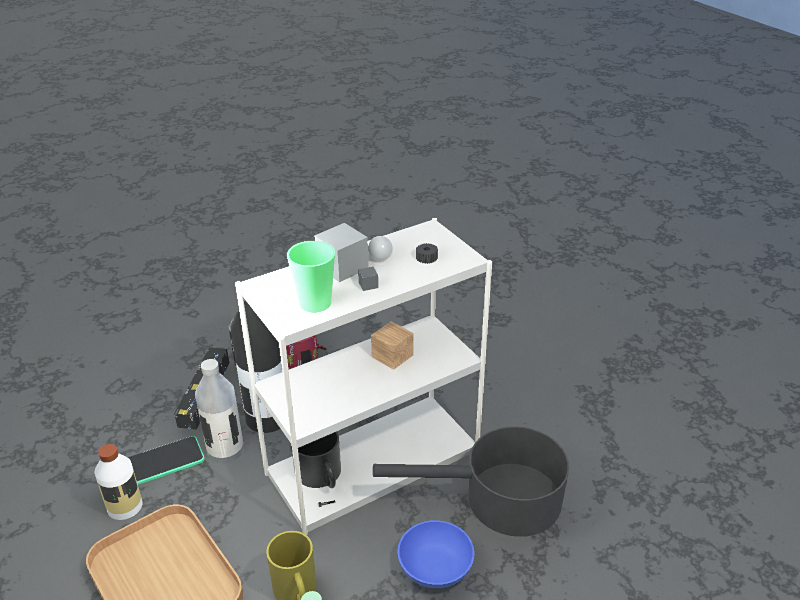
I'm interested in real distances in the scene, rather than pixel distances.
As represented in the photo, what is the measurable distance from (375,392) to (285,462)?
0.888 ft

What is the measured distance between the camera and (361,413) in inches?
52.08

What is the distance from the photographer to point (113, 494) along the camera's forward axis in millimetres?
1391

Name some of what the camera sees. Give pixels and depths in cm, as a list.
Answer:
- gear [426, 253]: 129.2 cm
- cup [312, 277]: 115.1 cm

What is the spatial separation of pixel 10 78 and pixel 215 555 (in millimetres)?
2488

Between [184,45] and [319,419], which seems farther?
[184,45]

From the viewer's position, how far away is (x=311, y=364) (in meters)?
1.419

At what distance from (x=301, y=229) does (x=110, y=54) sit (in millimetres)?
1669

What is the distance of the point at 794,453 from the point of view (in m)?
1.541

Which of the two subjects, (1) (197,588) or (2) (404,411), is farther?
(2) (404,411)

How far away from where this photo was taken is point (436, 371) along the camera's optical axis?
140.2cm

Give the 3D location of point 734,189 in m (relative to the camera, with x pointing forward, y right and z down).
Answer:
(2.377, 0.969, -0.320)

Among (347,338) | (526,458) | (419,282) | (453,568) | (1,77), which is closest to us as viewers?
(419,282)

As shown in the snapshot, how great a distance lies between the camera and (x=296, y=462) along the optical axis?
4.243 feet

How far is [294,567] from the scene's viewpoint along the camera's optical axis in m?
1.237

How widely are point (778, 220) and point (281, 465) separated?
5.038 feet

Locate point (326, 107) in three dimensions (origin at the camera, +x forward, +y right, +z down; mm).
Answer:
(2889, -259, -678)

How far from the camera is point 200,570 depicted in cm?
134.1
